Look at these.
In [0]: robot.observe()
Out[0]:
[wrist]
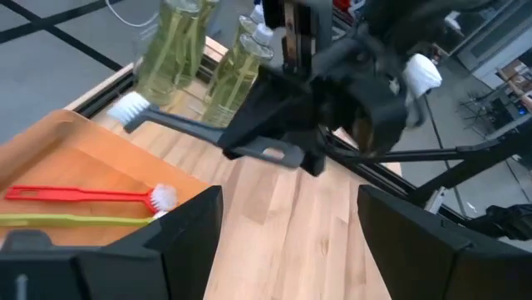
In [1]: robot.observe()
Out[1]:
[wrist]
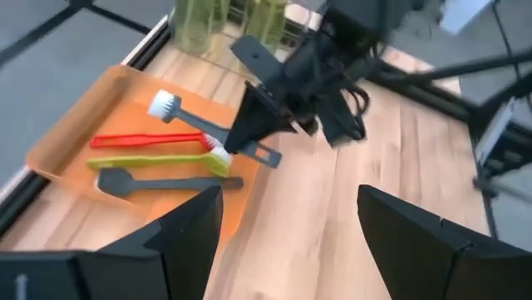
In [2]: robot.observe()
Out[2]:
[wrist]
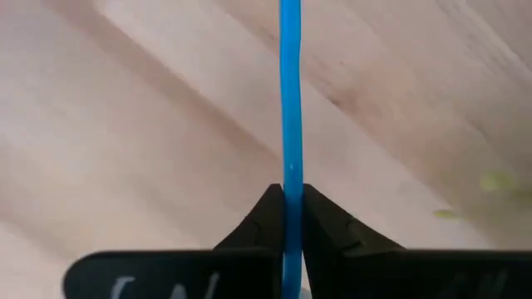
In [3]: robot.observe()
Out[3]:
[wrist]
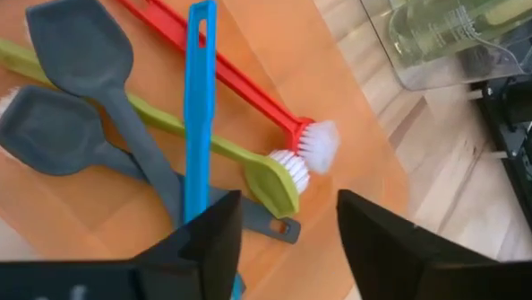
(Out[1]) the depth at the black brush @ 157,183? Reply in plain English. About 37.5 centimetres from the camera.
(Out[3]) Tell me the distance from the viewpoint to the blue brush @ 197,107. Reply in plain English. Looks like 16.7 centimetres.
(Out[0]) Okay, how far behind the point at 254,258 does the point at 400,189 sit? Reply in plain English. Approximately 29.9 centimetres.
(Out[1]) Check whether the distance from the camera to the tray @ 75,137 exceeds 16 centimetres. yes
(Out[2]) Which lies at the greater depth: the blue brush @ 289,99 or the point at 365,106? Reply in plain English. The farther one is the point at 365,106.
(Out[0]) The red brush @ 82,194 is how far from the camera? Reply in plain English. Its depth is about 35.4 centimetres.
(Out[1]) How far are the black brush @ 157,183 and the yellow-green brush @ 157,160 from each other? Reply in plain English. They're about 3.5 centimetres apart.
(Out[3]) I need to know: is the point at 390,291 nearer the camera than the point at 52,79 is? yes
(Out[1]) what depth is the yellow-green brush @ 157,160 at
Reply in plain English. Estimated at 38.9 centimetres.
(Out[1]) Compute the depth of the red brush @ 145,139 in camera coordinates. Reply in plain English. 39.9 centimetres or so.
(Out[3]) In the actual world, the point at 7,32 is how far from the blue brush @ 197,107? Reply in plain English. It comes to 10.2 centimetres.
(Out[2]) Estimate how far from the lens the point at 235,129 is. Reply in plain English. Depth: 16.2 centimetres.
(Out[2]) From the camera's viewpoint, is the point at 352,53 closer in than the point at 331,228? no
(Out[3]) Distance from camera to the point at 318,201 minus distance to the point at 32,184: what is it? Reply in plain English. The point at 318,201 is farther by 10.0 centimetres.
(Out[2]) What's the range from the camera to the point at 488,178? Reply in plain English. It's 17.4 centimetres away.
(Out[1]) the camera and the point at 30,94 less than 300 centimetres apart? yes
